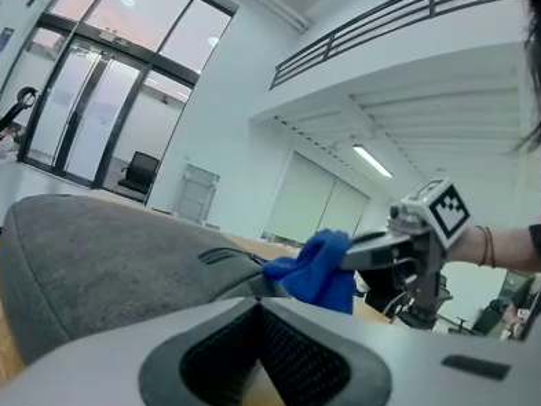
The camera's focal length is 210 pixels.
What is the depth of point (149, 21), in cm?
309.3
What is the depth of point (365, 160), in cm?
434.0
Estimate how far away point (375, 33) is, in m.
2.01
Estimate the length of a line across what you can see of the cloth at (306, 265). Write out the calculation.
Actual size ≈ 10.8 cm
Edges: (275, 259), (353, 274)
Size in the image = √((353 − 275)² + (274 − 259)²) = 79 px
